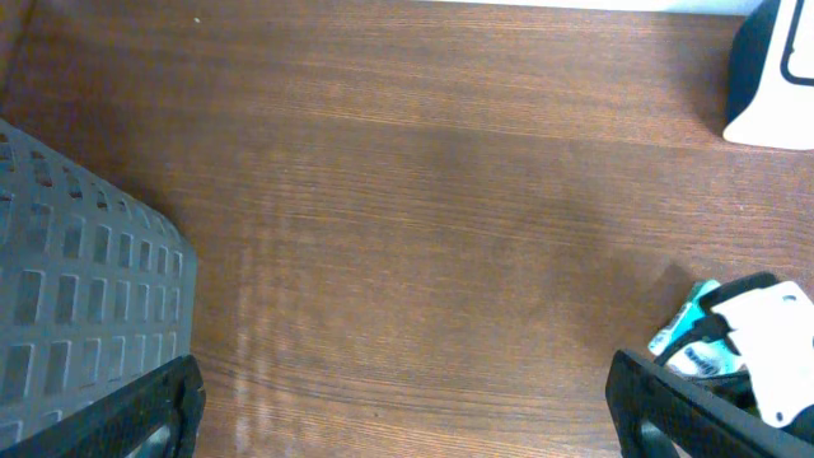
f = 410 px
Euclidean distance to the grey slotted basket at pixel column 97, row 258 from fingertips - 25.6 cm
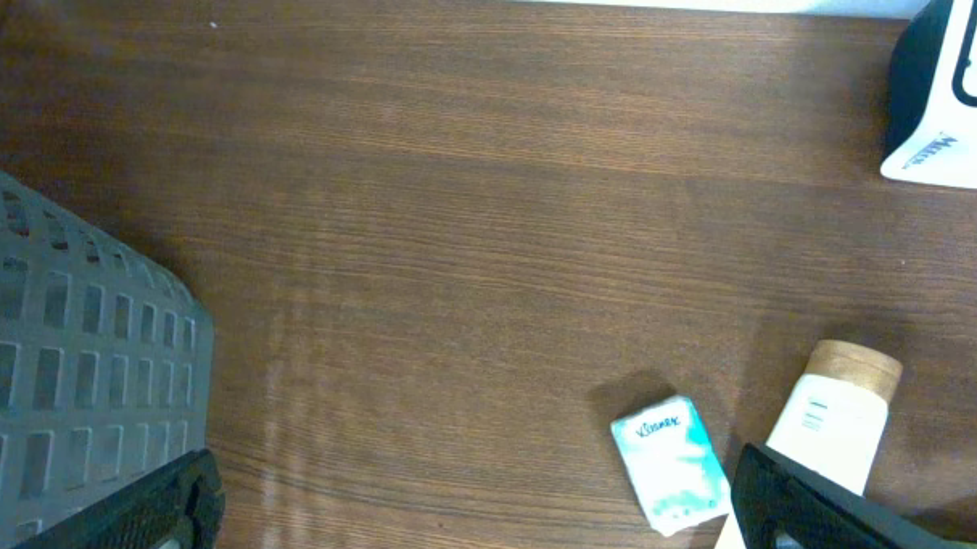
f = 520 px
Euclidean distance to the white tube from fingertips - 31.3 cm
